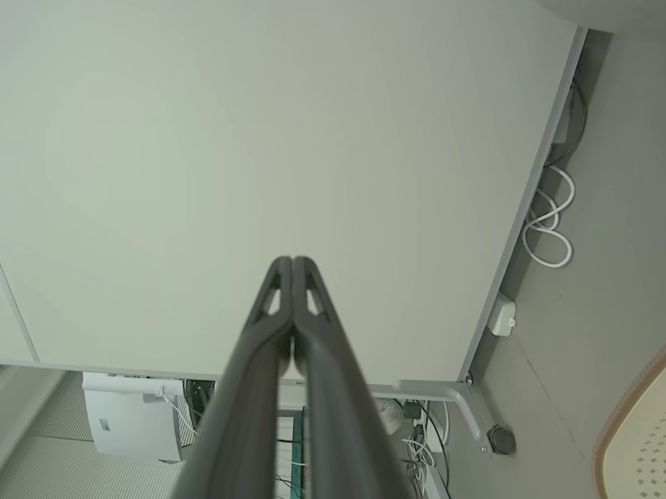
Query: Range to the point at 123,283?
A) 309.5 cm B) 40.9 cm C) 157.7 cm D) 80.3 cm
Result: D
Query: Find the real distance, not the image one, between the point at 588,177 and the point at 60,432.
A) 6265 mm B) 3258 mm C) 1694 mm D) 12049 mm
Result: B
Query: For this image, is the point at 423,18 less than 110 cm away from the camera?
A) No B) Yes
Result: B
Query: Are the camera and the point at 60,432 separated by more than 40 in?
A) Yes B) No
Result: A
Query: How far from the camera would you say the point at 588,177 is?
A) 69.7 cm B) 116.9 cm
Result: A
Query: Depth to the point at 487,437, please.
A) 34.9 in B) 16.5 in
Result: A
